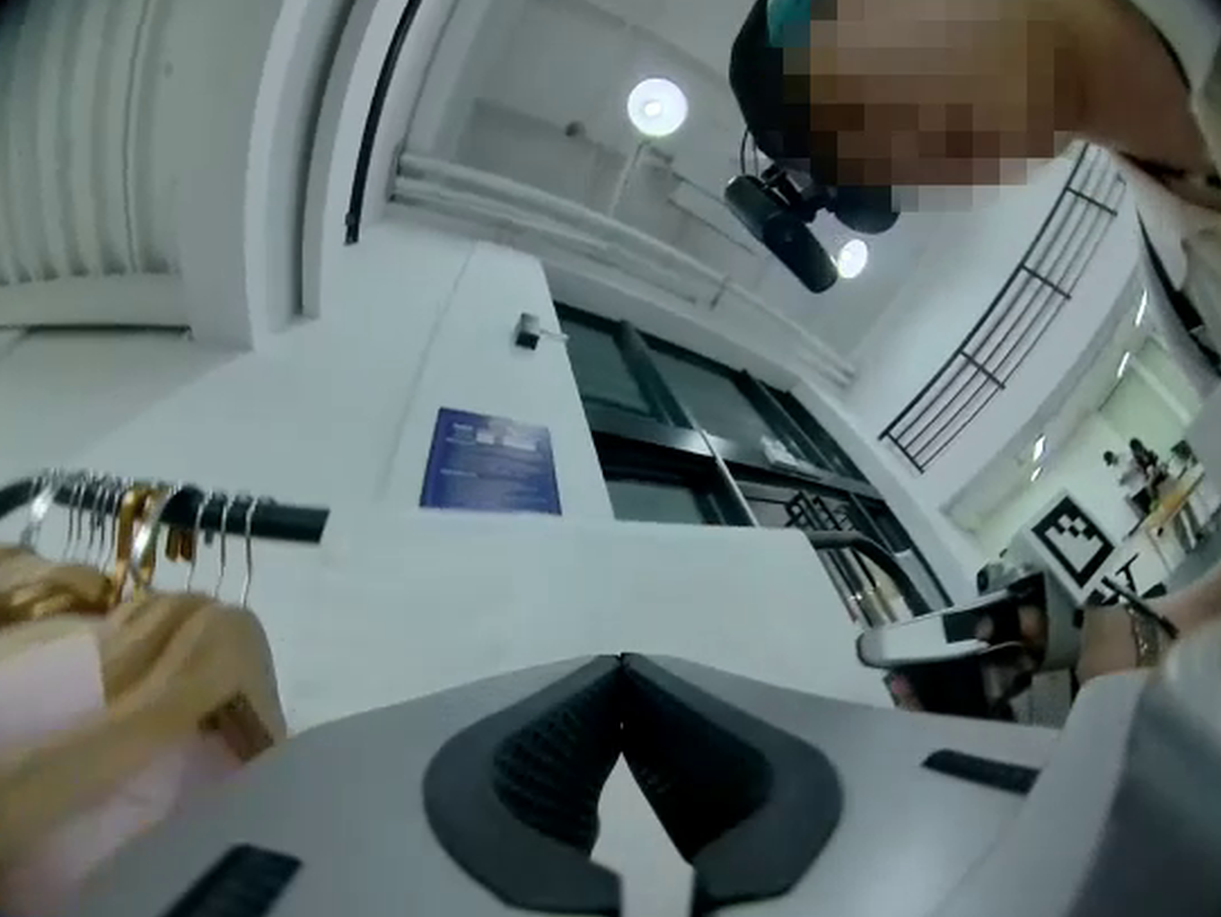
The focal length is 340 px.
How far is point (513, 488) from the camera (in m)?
0.741
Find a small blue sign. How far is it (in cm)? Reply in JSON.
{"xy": [490, 461], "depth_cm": 76.5}
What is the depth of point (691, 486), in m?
1.852
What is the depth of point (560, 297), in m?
2.804
